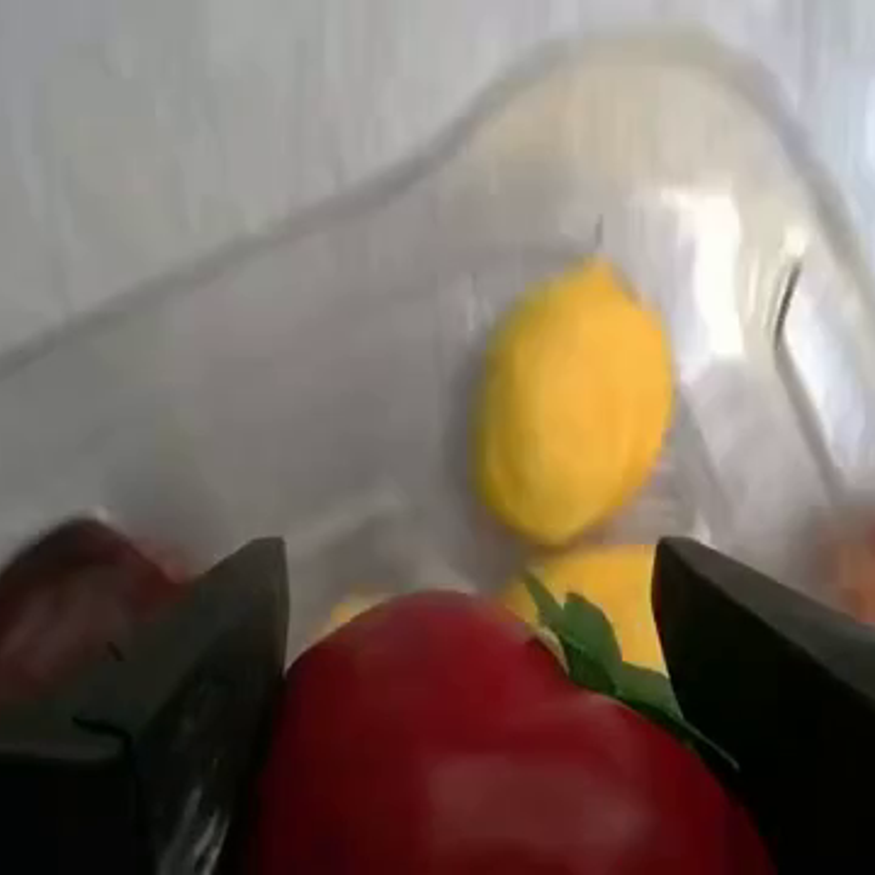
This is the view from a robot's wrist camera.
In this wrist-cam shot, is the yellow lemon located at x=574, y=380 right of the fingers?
Yes.
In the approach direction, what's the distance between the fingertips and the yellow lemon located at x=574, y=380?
~8.6 cm.
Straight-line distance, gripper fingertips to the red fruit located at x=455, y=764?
~4.1 cm.
